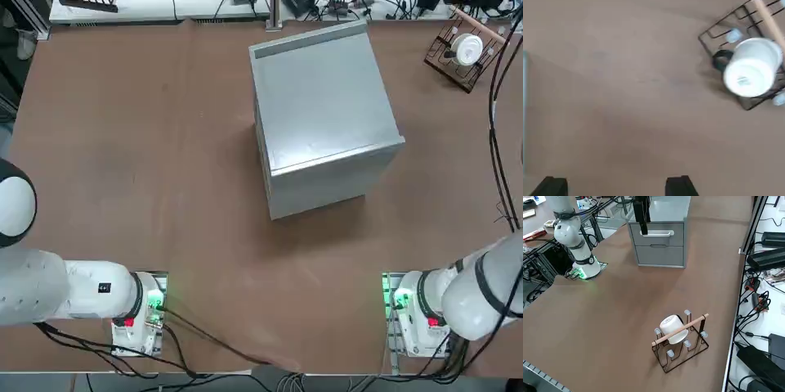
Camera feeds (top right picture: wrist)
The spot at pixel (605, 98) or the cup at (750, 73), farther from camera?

The spot at pixel (605, 98).

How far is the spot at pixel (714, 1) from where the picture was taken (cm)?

58.9 cm.

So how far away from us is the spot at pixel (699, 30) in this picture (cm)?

59.2 cm.

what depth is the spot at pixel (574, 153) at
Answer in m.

0.598 m.

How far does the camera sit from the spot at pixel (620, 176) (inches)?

24.0 in.

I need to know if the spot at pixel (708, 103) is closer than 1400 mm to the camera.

Yes.

